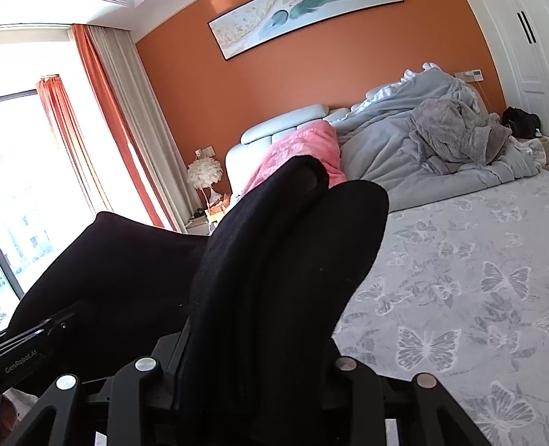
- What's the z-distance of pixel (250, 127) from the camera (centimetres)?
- 205.7 cm
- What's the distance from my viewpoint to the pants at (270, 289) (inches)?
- 3.1 in
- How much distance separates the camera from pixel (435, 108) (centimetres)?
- 103.7 cm
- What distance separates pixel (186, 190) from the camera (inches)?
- 92.1 in
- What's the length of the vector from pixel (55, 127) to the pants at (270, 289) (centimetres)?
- 265.4 cm
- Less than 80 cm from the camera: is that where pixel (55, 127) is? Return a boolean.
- False
